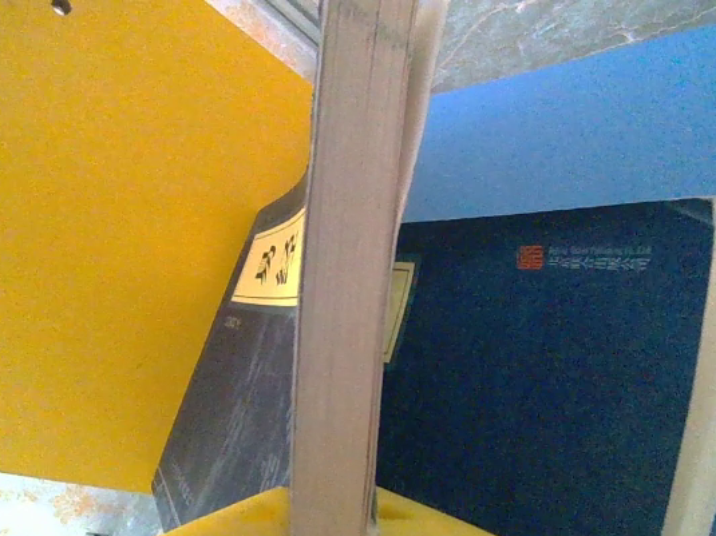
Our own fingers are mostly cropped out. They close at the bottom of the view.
- Is the fingertip distance to the yellow label at 404,270 shorter than 5 cm? Write 1 for yes and 0 for no.
= 0
